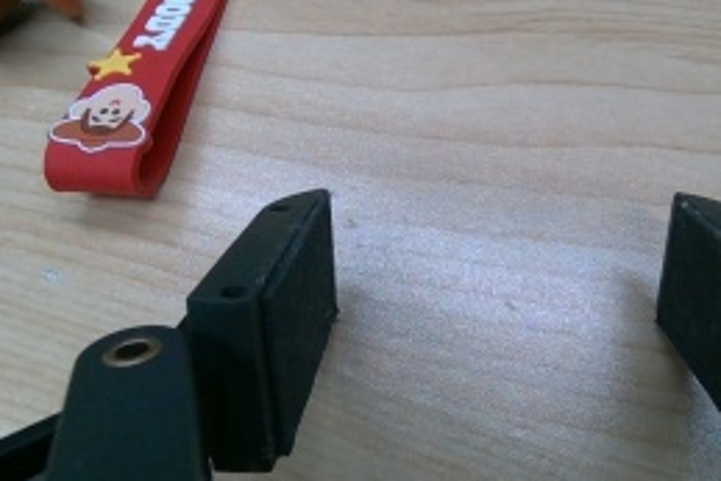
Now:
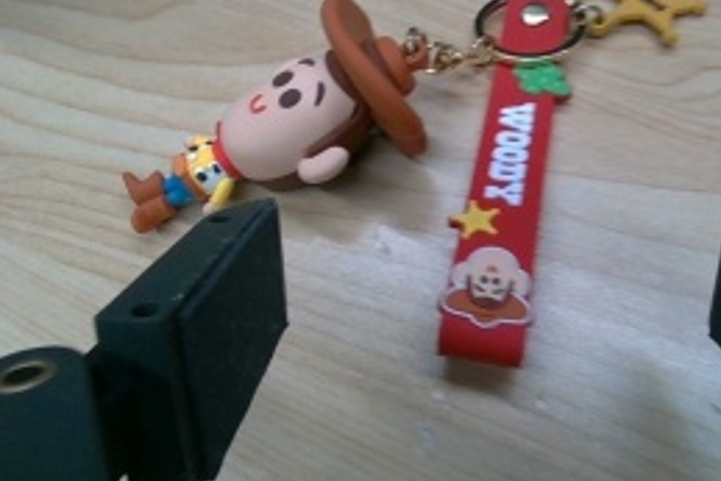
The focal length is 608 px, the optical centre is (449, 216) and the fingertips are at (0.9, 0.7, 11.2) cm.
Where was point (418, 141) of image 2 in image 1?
out of view
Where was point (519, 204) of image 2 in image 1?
[164, 48]
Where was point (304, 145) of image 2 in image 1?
out of view
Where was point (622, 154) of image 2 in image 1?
[298, 8]
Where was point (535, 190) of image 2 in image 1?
[189, 38]
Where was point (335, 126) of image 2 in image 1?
out of view
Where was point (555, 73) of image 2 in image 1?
out of view
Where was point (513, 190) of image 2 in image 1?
[163, 38]
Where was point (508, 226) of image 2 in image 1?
[145, 66]
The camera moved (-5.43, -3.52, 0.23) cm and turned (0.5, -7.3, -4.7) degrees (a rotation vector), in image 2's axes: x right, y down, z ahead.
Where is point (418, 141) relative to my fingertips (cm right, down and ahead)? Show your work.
Match in image 1: out of view, so can't triangulate
Depth: about 13.3 cm
Right of the camera = (x - centre x) * depth / focal length = (418 - 449) * 13.3 / 608 = -0.7 cm
Down from the camera = (y - centre y) * depth / focal length = (141 - 216) * 13.3 / 608 = -1.6 cm
From the fingertips = (right, down, depth) - fingertips = (-0.7, -1.6, 13.3) - (0.9, 0.7, 11.2) = (-1.6, -2.3, 2.1) cm
Between the fingers? no
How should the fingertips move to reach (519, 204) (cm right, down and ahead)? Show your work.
Match in image 1: (164, 48)
Lens distortion: small
With the camera's turn undone = (164, 48) rotated by (-0.5, 7.3, 4.7) degrees = (268, 43)
Disparity in x = 268 - 519 = -251 px
Pixels from centre = 268 - 449 = -181 px
Depth = (focal length * move right - pixels from centre * move ahead) / disparity = (608 * (-5.43) - (-181) * 0.23) / (-251) = (-3301.44 - (-41.63)) / (-251) = -3259.81 / (-251) = 13.0 cm
Right of the camera = (x - centre x) * depth / focal length = (519 - 449) * 13.0 / 608 = 1.5 cm
Down from the camera = (y - centre y) * depth / focal length = (204 - 216) * 13.0 / 608 = -0.3 cm
From the fingertips = (right, down, depth) - fingertips = (1.5, -0.3, 13.0) - (0.9, 0.7, 11.2) = (0.6, -1.0, 1.8) cm
Between the fingers? no
